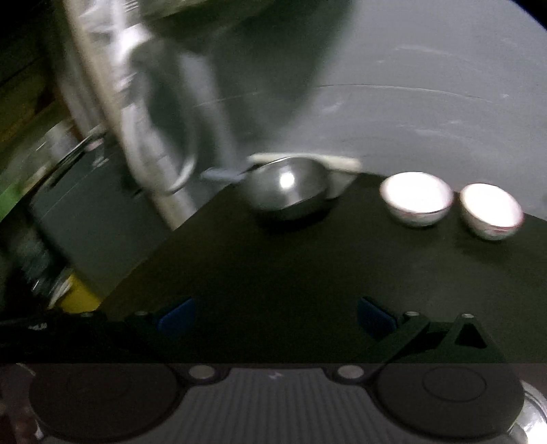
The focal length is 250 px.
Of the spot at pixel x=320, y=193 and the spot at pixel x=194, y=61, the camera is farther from the spot at pixel x=194, y=61.
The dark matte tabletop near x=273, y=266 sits 29.4 cm from the camera.
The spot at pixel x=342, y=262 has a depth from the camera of 27.2 cm.
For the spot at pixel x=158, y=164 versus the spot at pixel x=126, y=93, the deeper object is the spot at pixel x=158, y=164.
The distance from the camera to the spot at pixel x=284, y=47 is 31.4 cm.
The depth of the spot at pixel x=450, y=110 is 24.4 cm.
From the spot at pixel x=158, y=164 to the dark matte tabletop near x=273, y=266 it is 48.9 cm.
